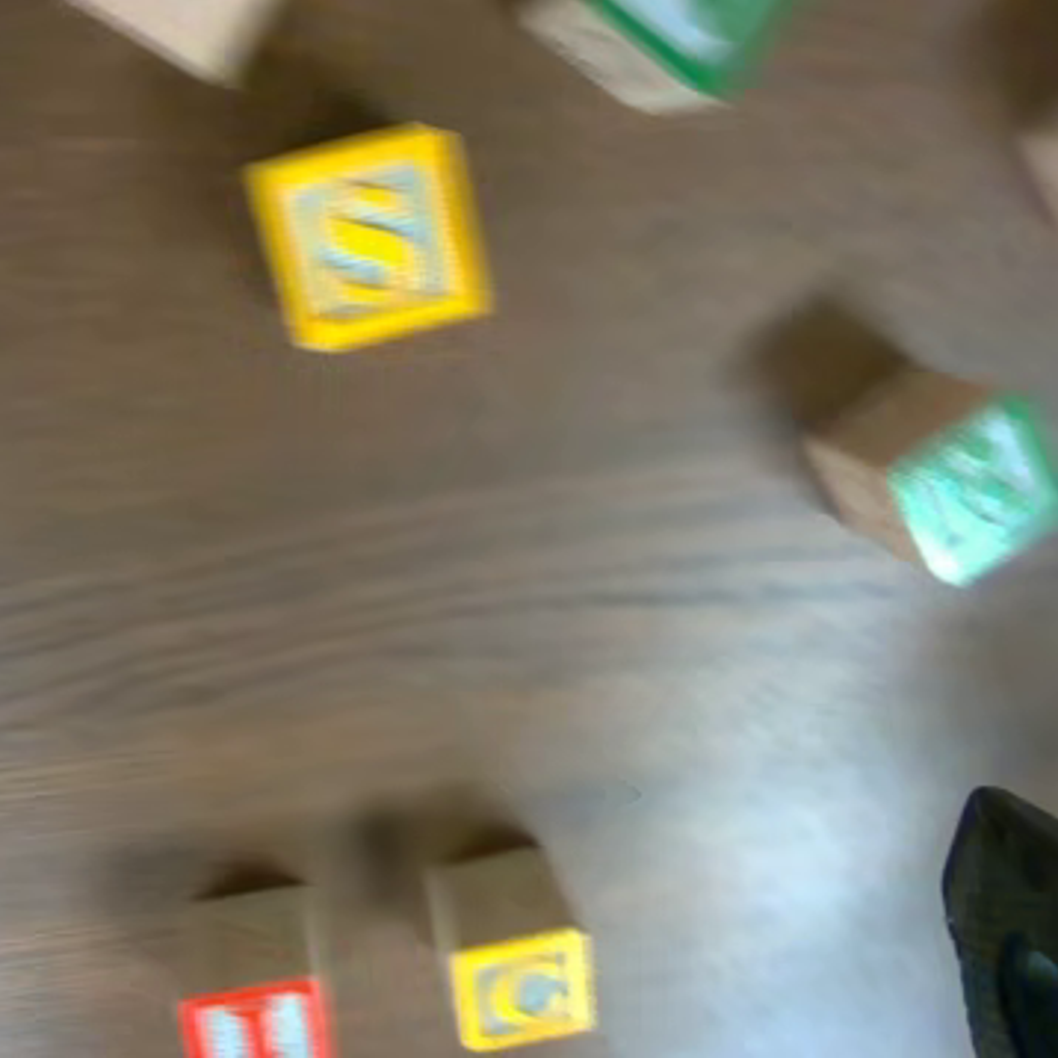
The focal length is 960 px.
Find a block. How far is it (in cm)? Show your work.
Location: (364, 199)
Endpoints: (347, 141), (401, 335)
Apparent size = √((401 - 347)² + (335 - 141)²) = 201 px
True size ≈ 3.2 cm
Depth = focal length · true size / apparent size = 960 · 3.2 / 201 = 15.3 cm
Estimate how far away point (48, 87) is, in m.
0.171
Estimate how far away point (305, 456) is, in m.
0.200
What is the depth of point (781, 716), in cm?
23.9
